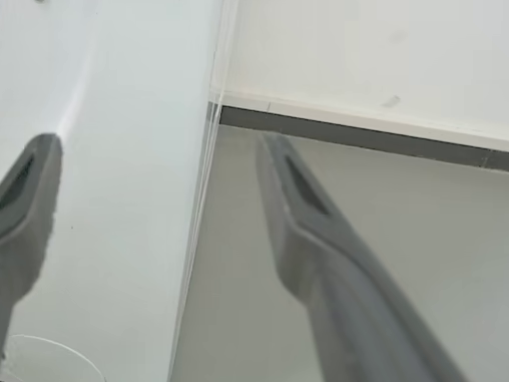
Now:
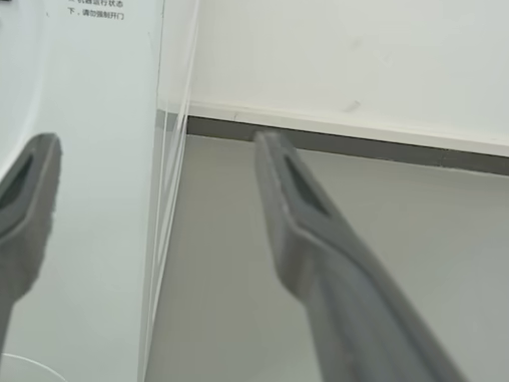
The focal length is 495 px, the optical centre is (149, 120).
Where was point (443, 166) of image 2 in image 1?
[483, 167]
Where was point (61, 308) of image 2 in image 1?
[95, 294]
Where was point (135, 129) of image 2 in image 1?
[185, 115]
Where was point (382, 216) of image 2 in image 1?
[418, 215]
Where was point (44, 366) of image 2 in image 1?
[74, 351]
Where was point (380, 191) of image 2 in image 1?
[416, 189]
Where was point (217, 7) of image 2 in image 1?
out of view
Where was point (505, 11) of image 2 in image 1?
out of view
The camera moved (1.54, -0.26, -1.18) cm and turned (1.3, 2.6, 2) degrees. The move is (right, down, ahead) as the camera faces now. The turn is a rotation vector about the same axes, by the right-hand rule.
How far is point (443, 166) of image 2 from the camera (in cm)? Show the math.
Same point in image 1: (483, 167)
Lens distortion: too large to triangulate
Depth by eye ≈ 92.9 cm
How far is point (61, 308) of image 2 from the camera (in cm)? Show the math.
Same point in image 1: (95, 294)
Lens distortion: small
Corrected for the turn = (95, 294) rotated by (-1.3, -2.6, -2) degrees = (78, 310)
Shift in x = 78 - 61 = 17 px
Pixels from centre = 78 - 149 = -71 px
Depth = (focal length * move right - pixels from centre * move ahead) / shift = (495 * 1.54 - (-71) * (-1.18)) / 17 = (762.3 - 83.78) / 17 = 678.52 / 17 = 39.9 cm
